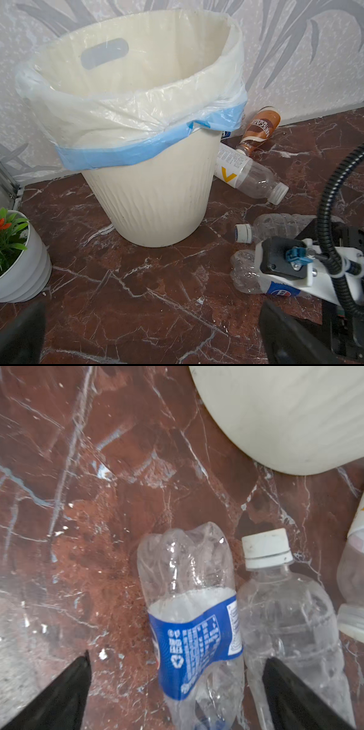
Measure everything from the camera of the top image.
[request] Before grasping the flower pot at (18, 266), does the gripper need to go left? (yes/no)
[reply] yes
